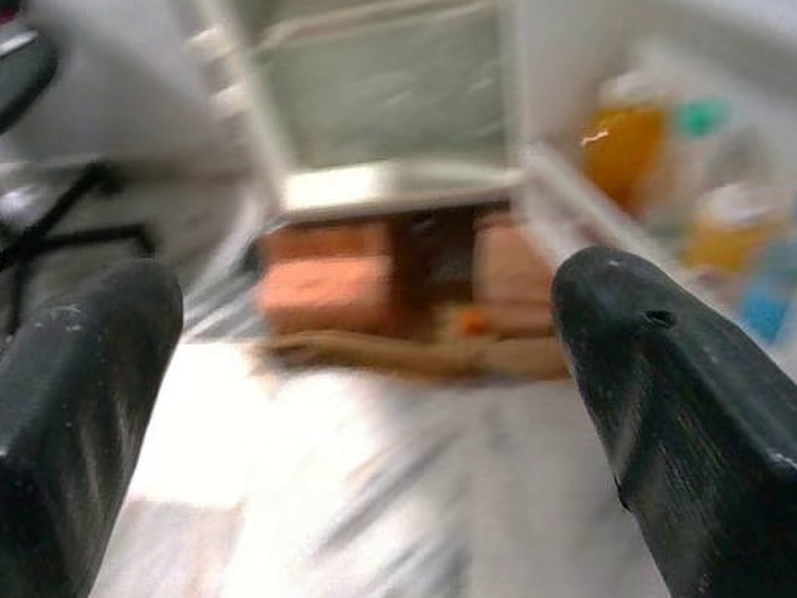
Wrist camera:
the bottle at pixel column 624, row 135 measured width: 0.069 m
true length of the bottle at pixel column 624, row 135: 0.111 m
